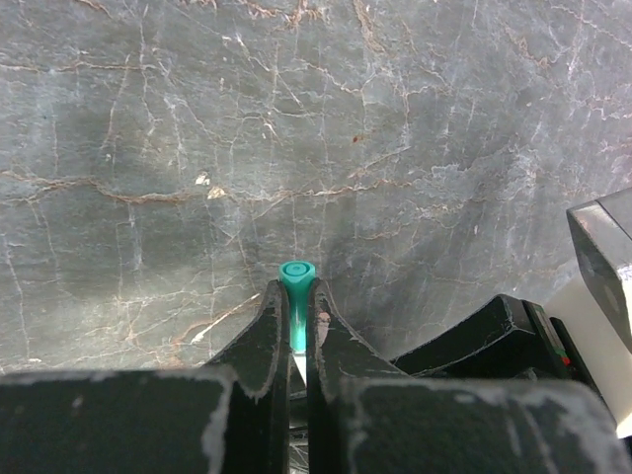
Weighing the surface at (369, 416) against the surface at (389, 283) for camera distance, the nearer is the surface at (369, 416).
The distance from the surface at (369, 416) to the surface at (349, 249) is 170 mm.
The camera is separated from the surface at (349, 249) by 201 mm.
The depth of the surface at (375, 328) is 232 mm.
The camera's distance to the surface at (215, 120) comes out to 145 mm.
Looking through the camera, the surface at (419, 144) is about 202 mm away.
